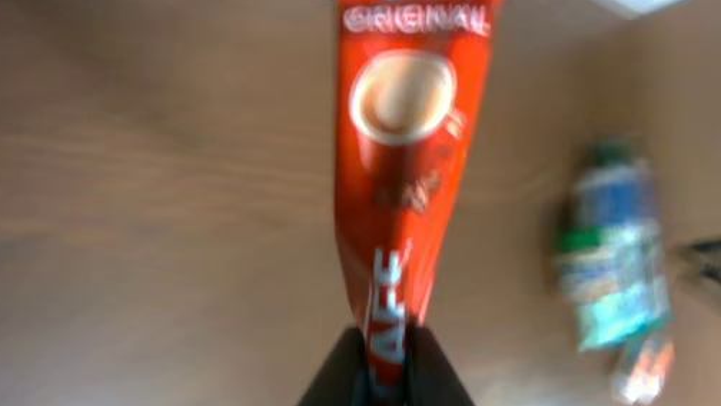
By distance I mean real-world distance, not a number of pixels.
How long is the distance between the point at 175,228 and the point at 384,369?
0.882 feet

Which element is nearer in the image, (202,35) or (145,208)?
(145,208)

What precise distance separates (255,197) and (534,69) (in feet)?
1.450

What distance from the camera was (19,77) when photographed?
0.273m

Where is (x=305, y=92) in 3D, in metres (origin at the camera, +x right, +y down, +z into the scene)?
(-0.046, -0.093, 0.389)

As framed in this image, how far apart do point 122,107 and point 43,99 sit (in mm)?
42

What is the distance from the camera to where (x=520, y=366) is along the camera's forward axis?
52.0cm

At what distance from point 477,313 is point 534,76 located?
33.0cm

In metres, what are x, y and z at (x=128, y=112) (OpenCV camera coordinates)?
(-0.151, -0.059, 0.306)

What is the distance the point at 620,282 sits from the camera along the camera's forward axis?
59.8cm

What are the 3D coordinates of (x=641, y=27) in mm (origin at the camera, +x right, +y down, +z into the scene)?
(551, -343, 865)

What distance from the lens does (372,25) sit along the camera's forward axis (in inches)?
3.08

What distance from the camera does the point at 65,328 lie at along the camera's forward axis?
0.275 m

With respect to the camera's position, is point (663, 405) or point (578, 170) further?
point (663, 405)

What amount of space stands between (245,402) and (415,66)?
0.316 meters

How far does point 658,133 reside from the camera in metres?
0.843

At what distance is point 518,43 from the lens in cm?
59.2

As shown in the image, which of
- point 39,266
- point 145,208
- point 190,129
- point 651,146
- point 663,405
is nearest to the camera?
point 39,266

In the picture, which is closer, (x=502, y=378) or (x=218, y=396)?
(x=218, y=396)

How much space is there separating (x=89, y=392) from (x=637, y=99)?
89.7cm

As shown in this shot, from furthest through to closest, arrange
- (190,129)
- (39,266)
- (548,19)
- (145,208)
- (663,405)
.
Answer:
1. (663,405)
2. (548,19)
3. (190,129)
4. (145,208)
5. (39,266)

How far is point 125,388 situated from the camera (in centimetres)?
29.0

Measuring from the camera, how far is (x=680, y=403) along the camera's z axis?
2.522 ft
